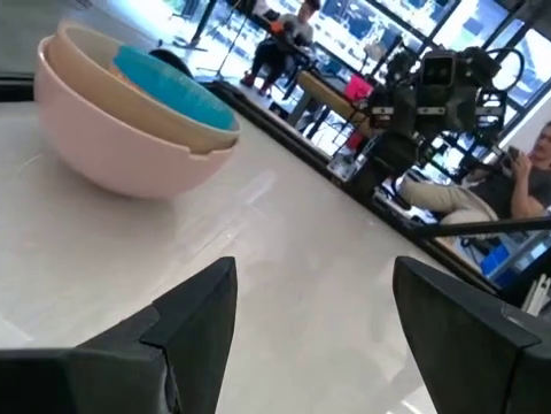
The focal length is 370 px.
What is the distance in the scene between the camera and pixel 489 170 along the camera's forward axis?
210.5cm

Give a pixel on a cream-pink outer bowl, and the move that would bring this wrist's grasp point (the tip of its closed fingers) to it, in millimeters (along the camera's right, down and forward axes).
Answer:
(118, 143), offset (-129, -68, 169)

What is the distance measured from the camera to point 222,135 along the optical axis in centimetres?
32.3

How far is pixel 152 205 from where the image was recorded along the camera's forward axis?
36.7 centimetres

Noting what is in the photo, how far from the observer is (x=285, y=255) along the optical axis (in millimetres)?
437

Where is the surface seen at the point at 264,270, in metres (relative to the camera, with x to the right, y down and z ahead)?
(-0.011, 0.067, 0.389)

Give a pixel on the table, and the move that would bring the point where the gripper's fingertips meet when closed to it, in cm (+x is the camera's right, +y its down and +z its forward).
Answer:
(289,265), offset (0.5, 4.6, 31.7)

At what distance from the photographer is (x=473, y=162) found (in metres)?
2.199

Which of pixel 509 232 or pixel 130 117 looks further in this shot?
pixel 509 232

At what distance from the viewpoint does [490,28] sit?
3.883m

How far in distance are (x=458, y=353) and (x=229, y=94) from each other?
2.540 ft

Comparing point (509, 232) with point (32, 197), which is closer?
point (32, 197)

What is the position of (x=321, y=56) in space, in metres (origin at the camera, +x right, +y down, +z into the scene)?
(0.523, -1.683, 4.179)

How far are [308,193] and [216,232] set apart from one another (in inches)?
11.17

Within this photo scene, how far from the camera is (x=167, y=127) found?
0.286 metres

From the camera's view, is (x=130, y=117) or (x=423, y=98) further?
(x=423, y=98)

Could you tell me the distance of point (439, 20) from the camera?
3936 mm

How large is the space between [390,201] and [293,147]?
0.248 meters

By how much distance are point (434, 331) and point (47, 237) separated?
10.67 inches
